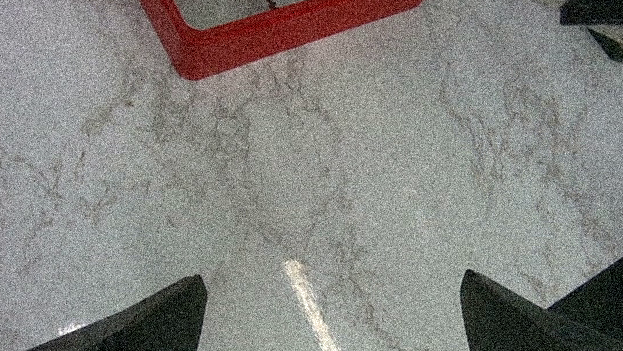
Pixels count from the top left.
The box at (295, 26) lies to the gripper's left.
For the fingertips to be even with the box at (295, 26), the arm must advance 10 inches.
